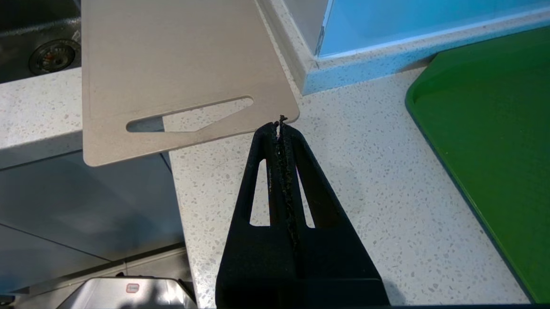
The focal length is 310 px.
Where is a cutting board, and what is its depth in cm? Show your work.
Position in the image: (181, 55)
Edges: (82, 69), (281, 66)
Apparent size = sqrt((281 - 82)**2 + (69 - 66)**2) = 199 px
Physical size ~ 25.4 cm
Depth = focal length * physical size / apparent size = 310 * 25.4 / 199 = 39.6 cm
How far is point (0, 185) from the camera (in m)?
0.408
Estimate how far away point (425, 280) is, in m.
0.283
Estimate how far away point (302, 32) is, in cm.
35.2
